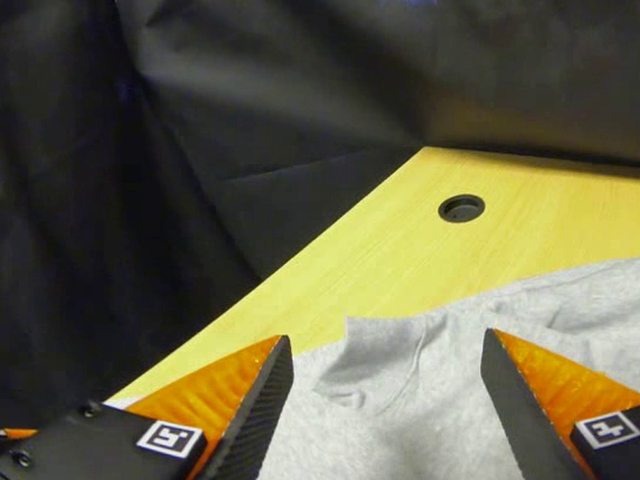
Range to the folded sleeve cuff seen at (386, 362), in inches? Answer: 11 inches.
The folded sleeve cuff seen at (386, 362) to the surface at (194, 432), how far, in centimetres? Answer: 22 centimetres.
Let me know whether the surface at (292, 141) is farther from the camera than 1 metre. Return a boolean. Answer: False
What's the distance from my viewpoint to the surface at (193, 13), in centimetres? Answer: 55 centimetres.
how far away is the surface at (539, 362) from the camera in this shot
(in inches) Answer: 4 inches.
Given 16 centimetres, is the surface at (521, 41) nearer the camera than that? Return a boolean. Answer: False
